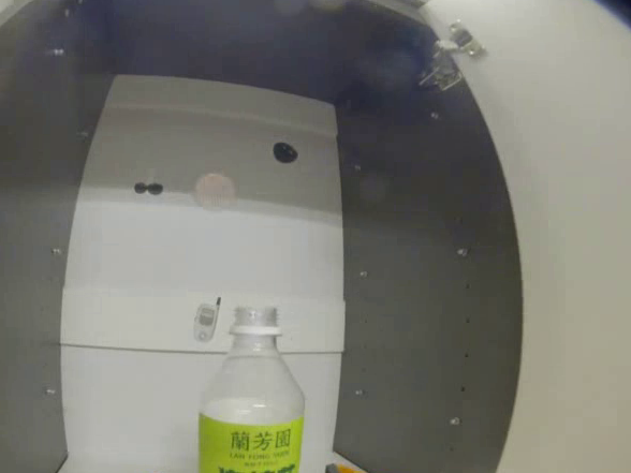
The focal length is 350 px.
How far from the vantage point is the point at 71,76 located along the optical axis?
24.8cm

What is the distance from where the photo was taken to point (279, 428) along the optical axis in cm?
15.6

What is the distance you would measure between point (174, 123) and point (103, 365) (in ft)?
1.258

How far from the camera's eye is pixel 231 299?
399 millimetres

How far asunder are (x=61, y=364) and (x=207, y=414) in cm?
26.7

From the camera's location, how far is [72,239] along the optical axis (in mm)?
334

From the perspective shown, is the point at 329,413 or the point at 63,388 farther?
the point at 329,413

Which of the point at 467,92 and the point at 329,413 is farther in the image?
the point at 329,413

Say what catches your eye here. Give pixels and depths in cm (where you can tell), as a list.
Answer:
- small fitting [205,321]: 37.5 cm
- hinge [449,53]

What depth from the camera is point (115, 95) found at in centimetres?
41.9

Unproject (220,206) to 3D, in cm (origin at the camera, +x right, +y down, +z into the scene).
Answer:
(-12.1, -4.6, 43.3)

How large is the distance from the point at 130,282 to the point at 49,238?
0.380 ft

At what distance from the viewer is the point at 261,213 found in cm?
45.6

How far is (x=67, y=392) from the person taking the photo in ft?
0.911

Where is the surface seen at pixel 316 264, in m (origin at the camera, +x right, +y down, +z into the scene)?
(0.001, 0.043, 0.469)

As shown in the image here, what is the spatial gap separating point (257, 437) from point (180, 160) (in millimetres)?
399

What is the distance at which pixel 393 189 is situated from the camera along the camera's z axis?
0.400m

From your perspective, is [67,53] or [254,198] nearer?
[67,53]
